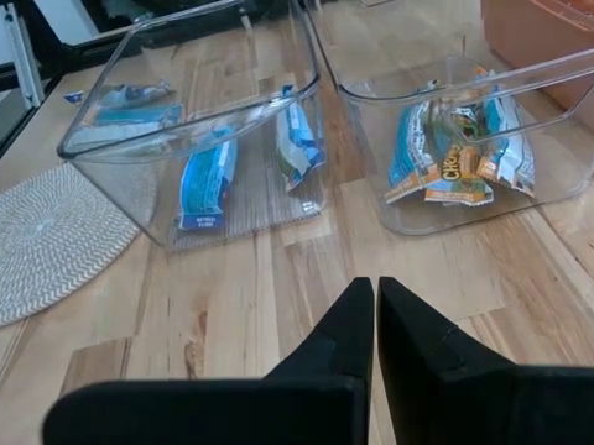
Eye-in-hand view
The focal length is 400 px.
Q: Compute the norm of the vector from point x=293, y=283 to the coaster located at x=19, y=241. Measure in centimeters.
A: 26.2
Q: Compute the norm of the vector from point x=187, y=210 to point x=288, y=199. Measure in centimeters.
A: 6.8
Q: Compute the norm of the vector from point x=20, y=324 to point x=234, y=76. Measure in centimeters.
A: 35.6
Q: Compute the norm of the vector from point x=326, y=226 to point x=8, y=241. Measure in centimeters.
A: 28.5
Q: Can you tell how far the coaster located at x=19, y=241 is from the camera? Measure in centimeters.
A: 36.4
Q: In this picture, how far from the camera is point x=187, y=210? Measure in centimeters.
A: 27.0
